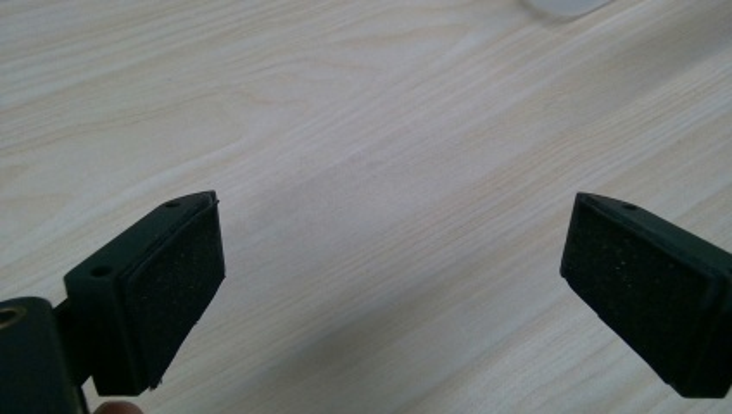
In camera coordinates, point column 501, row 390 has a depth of 13 cm.
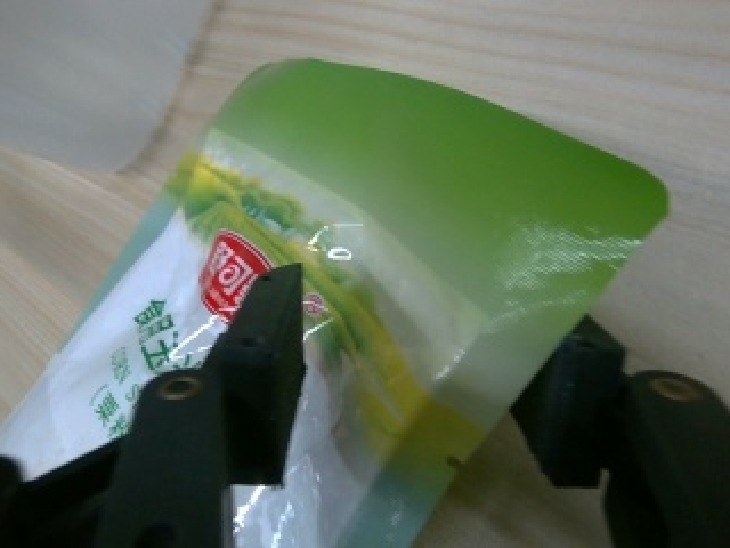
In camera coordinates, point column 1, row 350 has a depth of 22 cm.
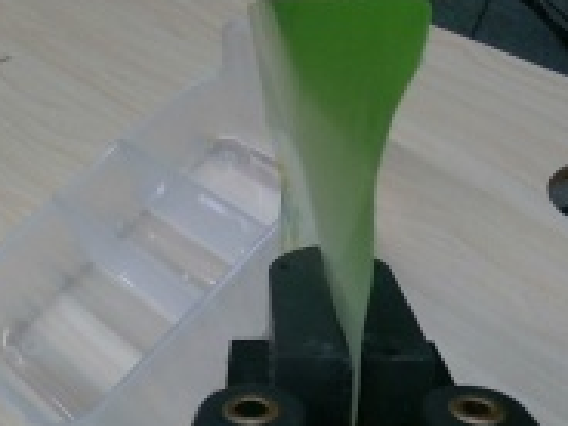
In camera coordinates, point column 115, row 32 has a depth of 56 cm.
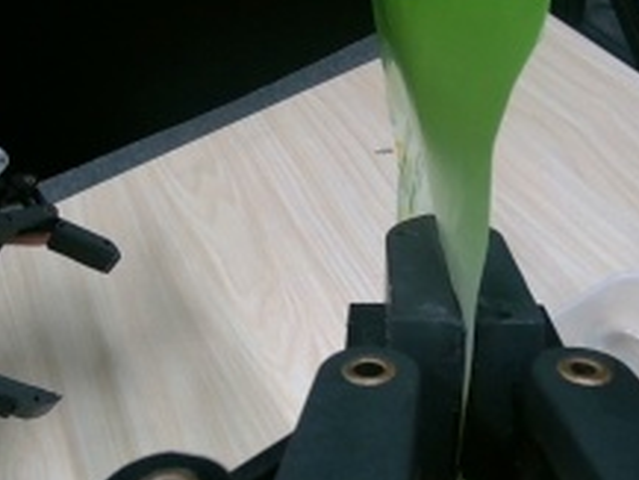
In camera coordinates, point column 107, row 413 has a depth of 41 cm.
